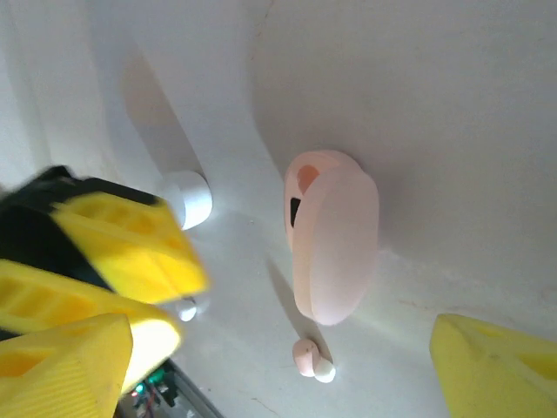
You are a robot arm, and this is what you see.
Query: Does the white case seen at (187, 198) lie beyond 30 centimeters of the camera? Reply YES or NO.
Result: NO
Query: Find which of the spot at (324, 141) and the spot at (390, 91) lies farther from the camera.
Result: spot at (324, 141)
Query: In terms of distance to the camera, which is greater: the spot at (274, 318) or the spot at (396, 144)?
Result: spot at (274, 318)
Query: What's the camera-distance offset of the spot at (88, 143) beyond the spot at (369, 246)? Report lengths in cm.
Result: 28.3
Query: distance camera the spot at (406, 322)
Report lengths in cm.
Result: 15.3
Query: How much is the distance from the spot at (324, 141) to the white case seen at (187, 198)? Report lengths in cm.
Result: 10.6
Query: What's the distance between the spot at (396, 144) and the spot at (274, 318)? Report lengths in cm.
Result: 14.4
